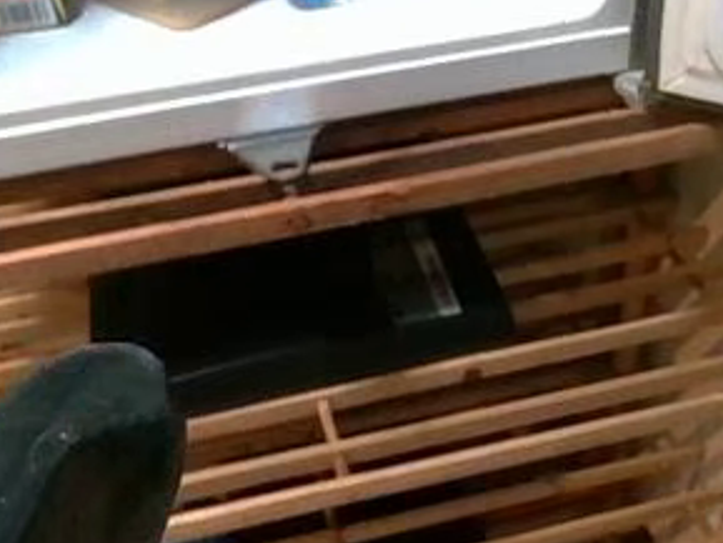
- measured depth of point (559,91) (cm): 52.2
- closest between point (181,441) and point (338,88): point (181,441)
- deeper object, point (66,3) vs point (396,248): point (396,248)
- distance from point (559,91) to point (243,231) (cm): 18.5
- estimated depth of point (556,61) (cm): 50.5
- depth of point (243,231) (cm): 45.3
- dist point (396,248) to point (66,3) (cm): 25.6
